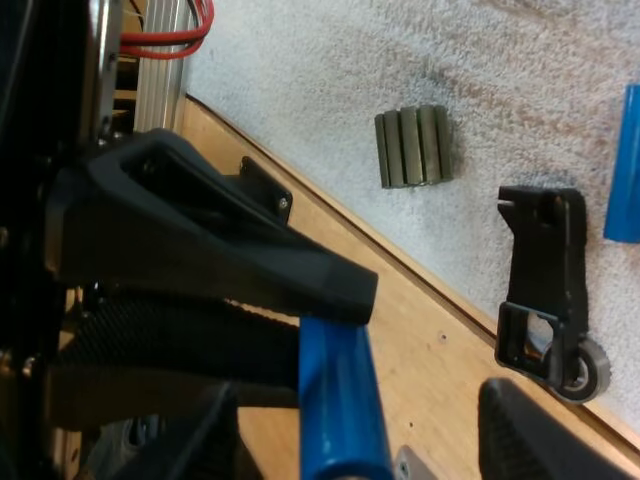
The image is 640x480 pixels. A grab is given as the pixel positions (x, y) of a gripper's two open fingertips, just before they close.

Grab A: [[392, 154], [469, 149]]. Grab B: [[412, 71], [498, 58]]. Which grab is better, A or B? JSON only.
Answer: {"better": "A", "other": "misses"}

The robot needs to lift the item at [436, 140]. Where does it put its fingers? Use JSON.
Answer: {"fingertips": [[394, 103], [474, 184]]}

